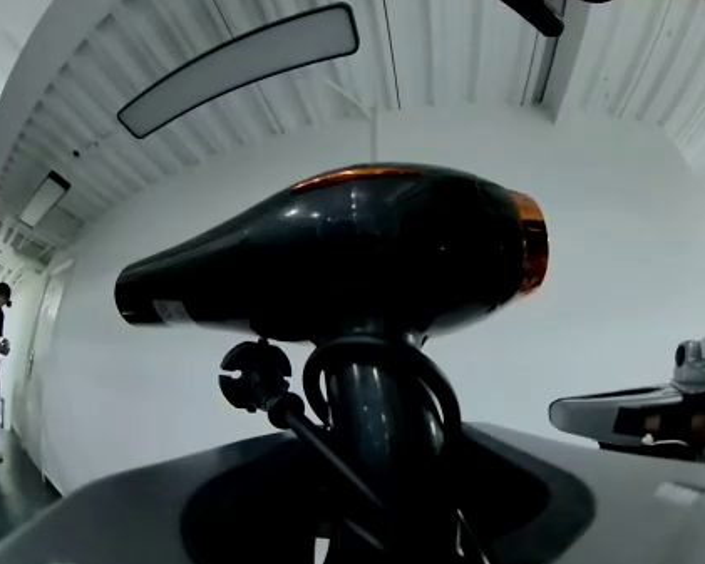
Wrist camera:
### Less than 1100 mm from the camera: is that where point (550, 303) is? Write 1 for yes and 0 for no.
1

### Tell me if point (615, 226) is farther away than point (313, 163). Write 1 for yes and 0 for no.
0

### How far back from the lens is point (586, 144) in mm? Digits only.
894

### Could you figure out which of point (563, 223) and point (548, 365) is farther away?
point (563, 223)

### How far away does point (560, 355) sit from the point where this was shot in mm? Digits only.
614

